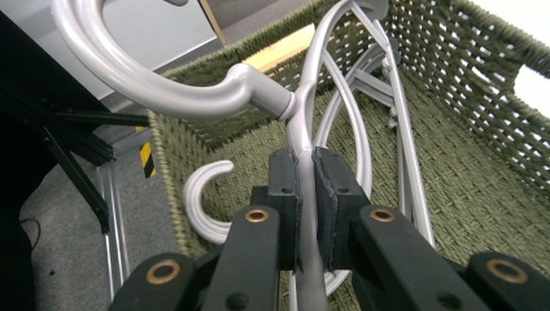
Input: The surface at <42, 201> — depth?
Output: 1.209m
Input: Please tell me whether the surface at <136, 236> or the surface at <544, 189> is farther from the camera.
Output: the surface at <136, 236>
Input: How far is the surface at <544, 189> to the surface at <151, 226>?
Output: 1.064m
